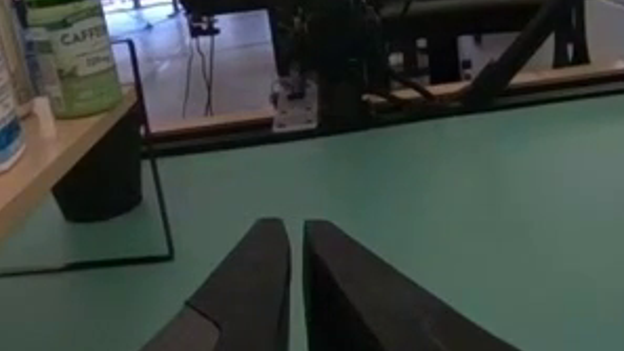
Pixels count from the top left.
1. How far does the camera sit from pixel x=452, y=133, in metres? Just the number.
0.717
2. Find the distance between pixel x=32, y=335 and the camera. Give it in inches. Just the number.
18.3
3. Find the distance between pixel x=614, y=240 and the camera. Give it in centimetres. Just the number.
48.9
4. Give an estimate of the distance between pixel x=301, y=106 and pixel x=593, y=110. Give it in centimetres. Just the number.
31.5
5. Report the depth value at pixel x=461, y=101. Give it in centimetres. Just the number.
76.6
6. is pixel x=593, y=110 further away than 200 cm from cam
No
